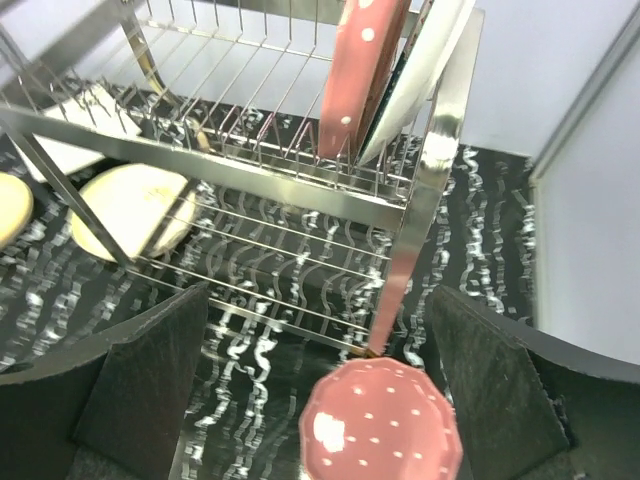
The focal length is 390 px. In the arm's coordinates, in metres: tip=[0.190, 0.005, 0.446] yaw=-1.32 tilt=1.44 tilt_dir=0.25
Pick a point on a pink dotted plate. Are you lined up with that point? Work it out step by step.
Pink dotted plate: pixel (376, 420)
Where the gripper would land, going straight down: (314, 435)
Error right in the picture ≈ 0.080 m
Error up in the picture ≈ 0.018 m
Picture right, in the arm's axes = (cos(yaw), sin(yaw)) = (cos(-1.32), sin(-1.32)) = (0.248, -0.969)
Picture up, in the arm's axes = (-sin(yaw), cos(yaw)) = (0.969, 0.248)
Move = error right · picture right + error up · picture up = 0.080 · (0.248, -0.969) + 0.018 · (0.969, 0.248) = (0.037, -0.073) m
Target = tip + move = (0.190, 0.005) + (0.037, -0.073) = (0.227, -0.068) m
Distance to move = √(0.037² + (-0.073)²) = 0.082 m
Lined up (within 0.02 m)? 0.082 ≥ 0.02, so no
